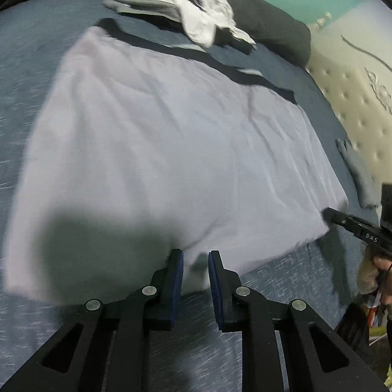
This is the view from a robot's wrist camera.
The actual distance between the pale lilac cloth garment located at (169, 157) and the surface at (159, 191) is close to 1 inch.
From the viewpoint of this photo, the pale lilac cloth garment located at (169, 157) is 6 inches away.
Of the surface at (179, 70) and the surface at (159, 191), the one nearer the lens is the surface at (159, 191).
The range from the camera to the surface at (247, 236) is 7 inches.
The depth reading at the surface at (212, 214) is 6 inches.
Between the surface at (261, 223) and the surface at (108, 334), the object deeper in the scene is the surface at (261, 223).
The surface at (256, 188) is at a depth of 8 inches.
